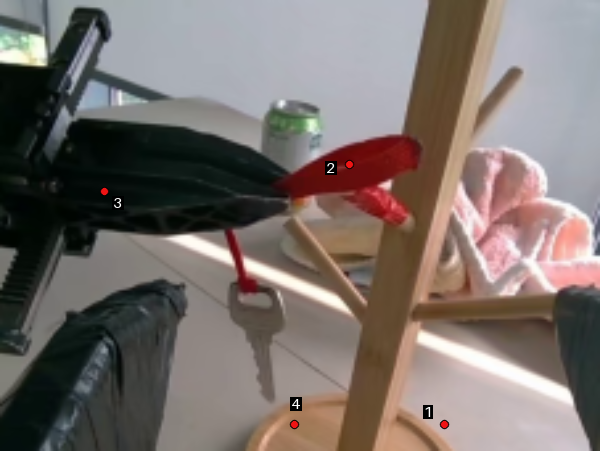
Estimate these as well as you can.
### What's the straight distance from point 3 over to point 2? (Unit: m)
My estimate is 0.071 metres.

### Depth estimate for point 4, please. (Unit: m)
Somewhere near 0.325 metres.

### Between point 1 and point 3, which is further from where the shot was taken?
Point 1 is the more distant one.

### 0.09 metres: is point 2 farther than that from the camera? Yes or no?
Yes

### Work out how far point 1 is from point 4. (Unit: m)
roughly 0.100 metres

